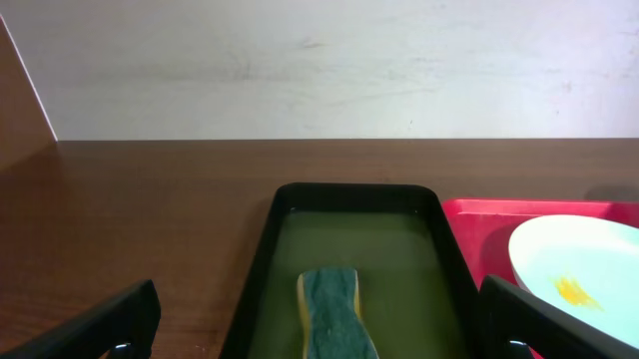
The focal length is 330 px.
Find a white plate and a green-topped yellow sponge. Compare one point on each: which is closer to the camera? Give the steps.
White plate: pixel (573, 250), depth ~ 34.1 cm
Green-topped yellow sponge: pixel (335, 334), depth ~ 23.6 cm
Depths: 23.6 < 34.1
Closer to the camera: green-topped yellow sponge
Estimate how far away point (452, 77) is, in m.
0.567
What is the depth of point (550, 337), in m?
0.067
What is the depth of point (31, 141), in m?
0.591
